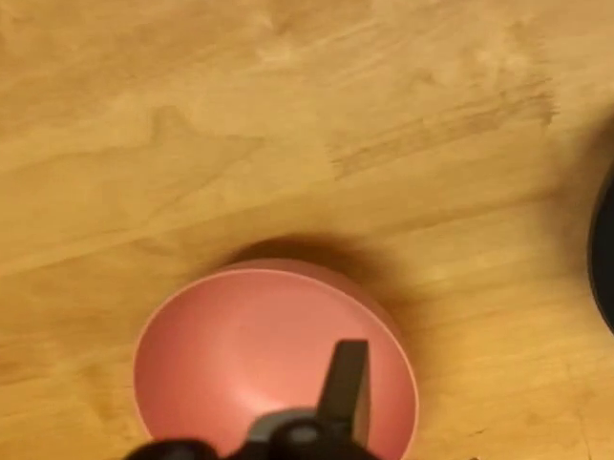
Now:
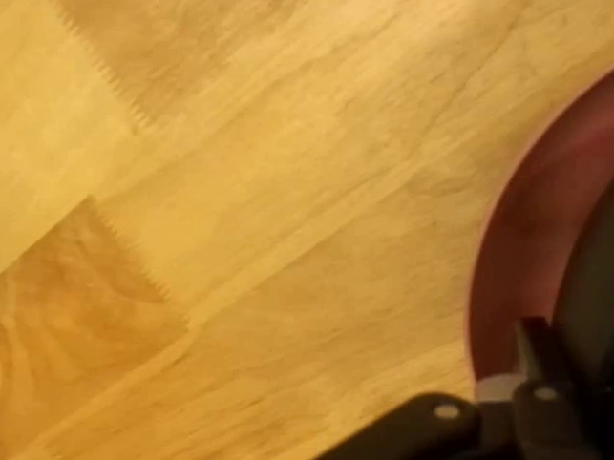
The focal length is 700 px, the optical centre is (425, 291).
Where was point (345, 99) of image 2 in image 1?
[104, 181]
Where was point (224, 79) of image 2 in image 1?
[23, 142]
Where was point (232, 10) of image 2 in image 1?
[38, 105]
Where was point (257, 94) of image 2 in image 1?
[44, 158]
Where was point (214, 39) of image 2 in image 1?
[21, 116]
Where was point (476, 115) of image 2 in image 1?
[185, 217]
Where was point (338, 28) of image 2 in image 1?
[107, 139]
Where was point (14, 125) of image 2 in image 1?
out of view
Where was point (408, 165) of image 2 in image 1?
[137, 231]
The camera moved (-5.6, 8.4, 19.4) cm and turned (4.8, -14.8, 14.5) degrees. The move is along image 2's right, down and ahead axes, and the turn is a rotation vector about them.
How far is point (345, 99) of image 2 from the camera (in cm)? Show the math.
Same point in image 1: (104, 181)
Lens distortion: small
Corrected for the turn = (104, 181) rotated by (-4.8, 14.8, -14.5) degrees = (295, 301)
Parallax in y = 301 − 99 = 202 px
Pixels from centre = 301 − 291 = 10 px
Depth = (focal length × move down − pixels from centre × move ahead) / parallax = (700 × 8.4 − 10 × 19.4) / 202 = (5880 − 194) / 202 = 5686 / 202 = 28.1 cm
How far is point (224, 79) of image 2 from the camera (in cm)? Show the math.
Same point in image 1: (23, 142)
Lens distortion: small
Corrected for the turn = (23, 142) rotated by (-4.8, 14.8, -14.5) degrees = (223, 286)
Parallax in y = 286 − 79 = 207 px
Pixels from centre = 286 − 291 = -5 px
Depth = (focal length × move down − pixels from centre × move ahead) / parallax = (700 × 8.4 − (-5) × 19.4) / 207 = (5880 − (-97)) / 207 = 5977 / 207 = 28.9 cm
